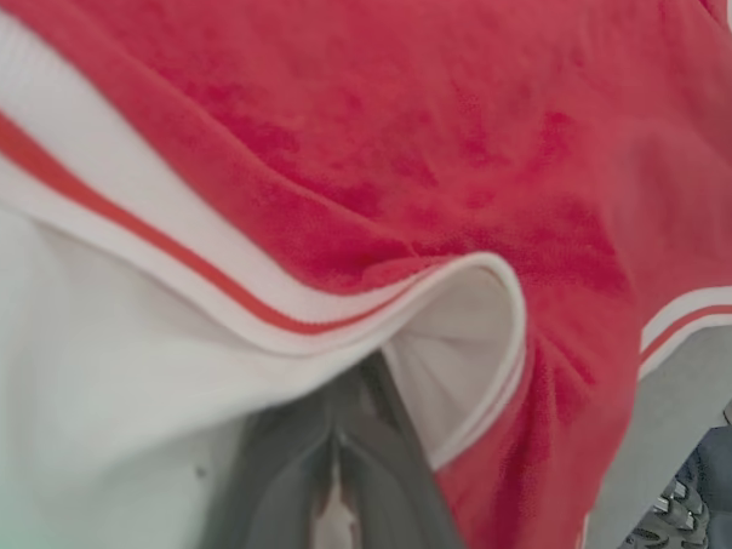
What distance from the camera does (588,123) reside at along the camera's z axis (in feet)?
0.557

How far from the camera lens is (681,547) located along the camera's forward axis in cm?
55.6

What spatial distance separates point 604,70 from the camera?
0.597ft

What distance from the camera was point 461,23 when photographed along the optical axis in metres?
0.149

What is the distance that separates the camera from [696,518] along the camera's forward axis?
55.8 cm

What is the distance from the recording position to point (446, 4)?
14.7 centimetres

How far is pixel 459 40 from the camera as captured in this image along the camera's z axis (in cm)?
14.8

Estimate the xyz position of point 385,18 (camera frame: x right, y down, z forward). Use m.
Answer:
(0.004, -0.057, 0.134)

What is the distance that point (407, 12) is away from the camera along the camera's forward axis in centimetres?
13.9

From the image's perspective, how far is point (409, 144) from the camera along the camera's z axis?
0.447 ft
